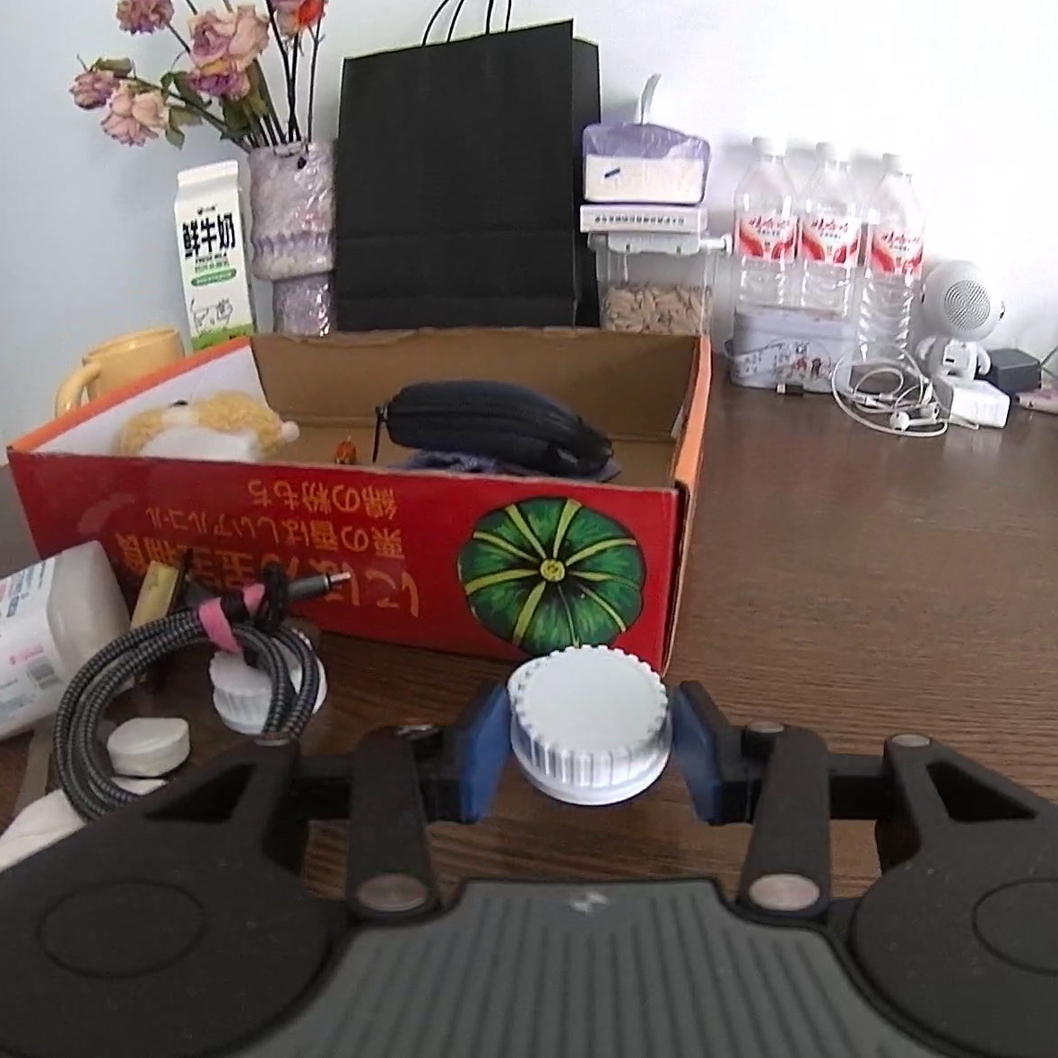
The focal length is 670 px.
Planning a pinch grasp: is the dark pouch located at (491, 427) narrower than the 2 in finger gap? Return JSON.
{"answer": true}
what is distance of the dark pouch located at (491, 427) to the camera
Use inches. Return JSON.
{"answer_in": 10}
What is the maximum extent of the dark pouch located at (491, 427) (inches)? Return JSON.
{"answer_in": 4}
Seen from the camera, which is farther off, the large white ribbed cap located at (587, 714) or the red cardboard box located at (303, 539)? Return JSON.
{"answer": "red cardboard box"}
